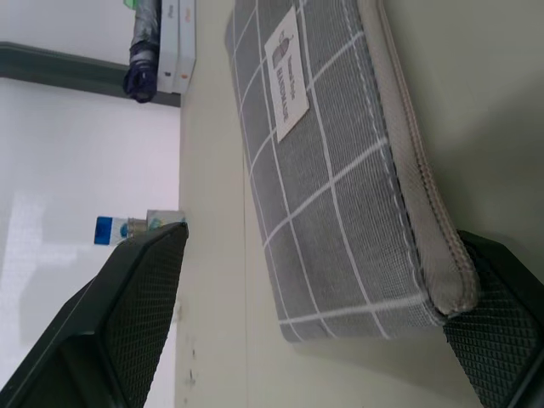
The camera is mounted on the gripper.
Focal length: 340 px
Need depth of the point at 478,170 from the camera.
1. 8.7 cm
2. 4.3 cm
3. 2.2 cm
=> 1
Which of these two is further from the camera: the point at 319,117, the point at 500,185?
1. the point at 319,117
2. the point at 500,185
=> 1
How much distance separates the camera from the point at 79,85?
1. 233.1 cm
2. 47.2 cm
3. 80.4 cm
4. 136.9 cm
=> 3
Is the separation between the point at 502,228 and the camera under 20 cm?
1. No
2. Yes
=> 2
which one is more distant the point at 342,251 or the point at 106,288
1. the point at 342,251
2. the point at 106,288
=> 1
